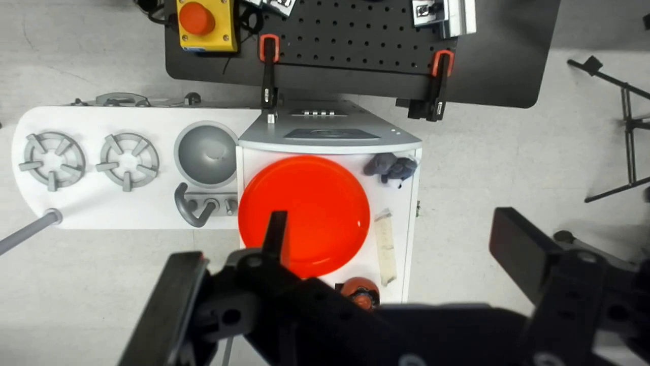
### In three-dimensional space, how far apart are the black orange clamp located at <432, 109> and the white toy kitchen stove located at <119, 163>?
around 70 centimetres

